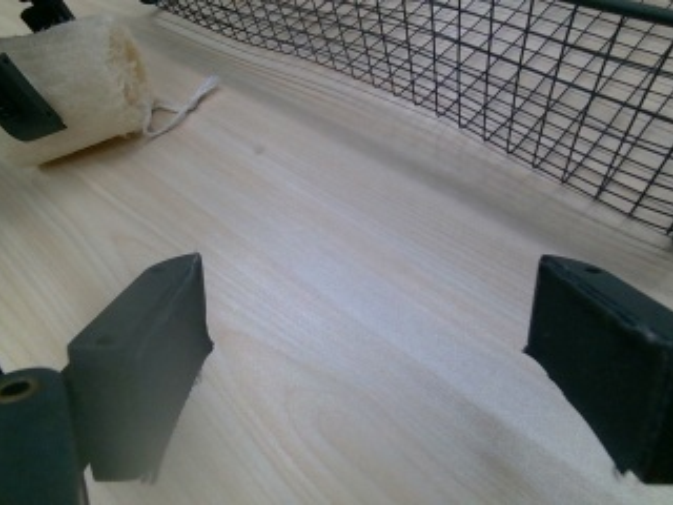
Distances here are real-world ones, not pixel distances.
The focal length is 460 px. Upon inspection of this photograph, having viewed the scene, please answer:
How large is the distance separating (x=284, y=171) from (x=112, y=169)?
102 millimetres

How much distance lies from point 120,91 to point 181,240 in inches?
3.49

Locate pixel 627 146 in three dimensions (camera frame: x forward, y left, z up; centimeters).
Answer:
(19.0, -12.0, 4.4)

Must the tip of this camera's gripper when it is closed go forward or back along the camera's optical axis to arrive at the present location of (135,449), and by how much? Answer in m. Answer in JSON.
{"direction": "back", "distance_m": 0.043}

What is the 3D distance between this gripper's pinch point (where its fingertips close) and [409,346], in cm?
5.9

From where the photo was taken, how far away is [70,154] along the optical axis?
10.39 inches

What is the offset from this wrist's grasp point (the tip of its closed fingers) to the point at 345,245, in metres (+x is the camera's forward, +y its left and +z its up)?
(0.078, 0.003, 0.010)

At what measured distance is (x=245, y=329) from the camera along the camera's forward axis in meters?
0.178

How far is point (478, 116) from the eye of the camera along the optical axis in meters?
0.215

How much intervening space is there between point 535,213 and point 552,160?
0.096ft

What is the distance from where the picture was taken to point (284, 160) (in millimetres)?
224

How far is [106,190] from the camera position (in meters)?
0.239

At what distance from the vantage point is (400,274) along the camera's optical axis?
0.584ft

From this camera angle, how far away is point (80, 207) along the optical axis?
236mm

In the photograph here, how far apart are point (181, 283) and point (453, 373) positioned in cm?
10.2

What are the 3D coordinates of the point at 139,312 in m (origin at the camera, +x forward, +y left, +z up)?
(0.076, 0.033, -0.010)

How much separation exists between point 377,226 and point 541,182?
69 millimetres

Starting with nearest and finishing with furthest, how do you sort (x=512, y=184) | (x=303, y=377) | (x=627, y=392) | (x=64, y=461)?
(x=64, y=461) < (x=627, y=392) < (x=303, y=377) < (x=512, y=184)

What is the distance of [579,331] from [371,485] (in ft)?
0.281

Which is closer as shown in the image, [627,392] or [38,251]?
[627,392]

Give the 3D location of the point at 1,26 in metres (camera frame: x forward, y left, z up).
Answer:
(0.384, 0.289, 0.195)

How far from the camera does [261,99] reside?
10.03 inches

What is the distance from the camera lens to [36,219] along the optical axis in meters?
0.238

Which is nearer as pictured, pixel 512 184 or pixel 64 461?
pixel 64 461

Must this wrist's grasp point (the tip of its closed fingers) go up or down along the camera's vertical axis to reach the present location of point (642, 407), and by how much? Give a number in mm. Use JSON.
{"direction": "down", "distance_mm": 18}

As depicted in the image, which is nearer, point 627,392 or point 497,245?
point 627,392

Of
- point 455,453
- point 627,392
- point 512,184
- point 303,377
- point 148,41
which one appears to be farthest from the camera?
point 148,41
